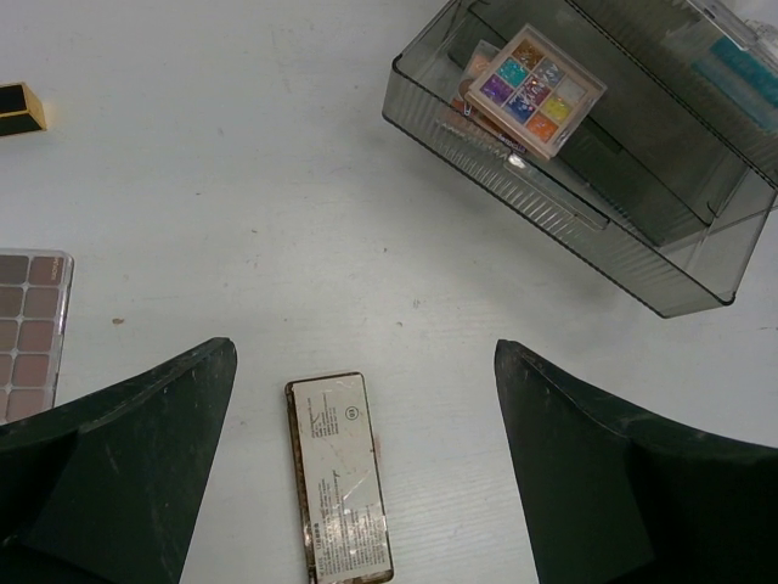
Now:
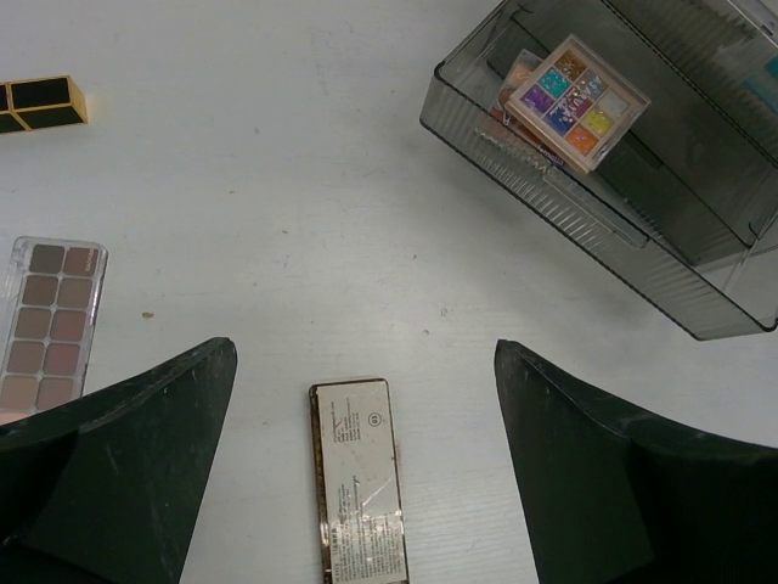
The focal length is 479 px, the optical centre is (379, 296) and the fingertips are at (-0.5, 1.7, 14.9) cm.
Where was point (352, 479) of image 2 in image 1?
[332, 473]
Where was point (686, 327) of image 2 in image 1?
[651, 306]
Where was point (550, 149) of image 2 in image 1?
[511, 137]
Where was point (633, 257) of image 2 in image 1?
[597, 239]
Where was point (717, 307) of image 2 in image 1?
[679, 284]
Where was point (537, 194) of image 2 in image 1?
[501, 182]
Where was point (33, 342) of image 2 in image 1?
[1, 354]
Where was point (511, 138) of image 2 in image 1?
[471, 127]
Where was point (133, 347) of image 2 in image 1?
[104, 354]
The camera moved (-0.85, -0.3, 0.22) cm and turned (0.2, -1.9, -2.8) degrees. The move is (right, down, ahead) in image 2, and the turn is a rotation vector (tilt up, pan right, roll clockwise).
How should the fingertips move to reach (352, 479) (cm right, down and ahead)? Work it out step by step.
In image 1: (332, 473)
Lens distortion: small
With the camera's turn undone = (332, 473) rotated by (-0.2, 1.9, 2.8) degrees = (339, 472)
Disparity in x = 339 − 352 = -13 px
Pixels from centre = 339 − 379 = -40 px
Depth = (focal length × move right − pixels from centre × move ahead) ÷ disparity = (479 × (-0.85) − (-40) × 0.22) ÷ (-13) = (-407.15 − (-8.8)) ÷ (-13) = -398.35 ÷ (-13) = 30.6 cm
Right of the camera = (x − centre x) × depth ÷ focal length = (352 − 379) × 30.6 ÷ 479 = -1.7 cm
Down from the camera = (y − centre y) × depth ÷ focal length = (479 − 296) × 30.6 ÷ 479 = 11.7 cm
Offset = (right, down, depth) − fingertips = (-1.7, 11.7, 30.6) − (-0.5, 1.7, 14.9) = (-1.2, 10.0, 15.7) cm
Between the fingers? no
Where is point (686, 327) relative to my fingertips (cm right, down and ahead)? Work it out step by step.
In image 1: (651, 306)
Lens distortion: small, but there's too little parallax to triangulate reliably
Estimated depth ≈ 30.4 cm
Right of the camera ≈ 19.7 cm
Down from the camera ≈ 2.0 cm
Offset = (right, down, depth) − fingertips = (19.7, 2.0, 30.4) − (-0.5, 1.7, 14.9) = (20.2, 0.3, 15.5) cm
Between the fingers? no
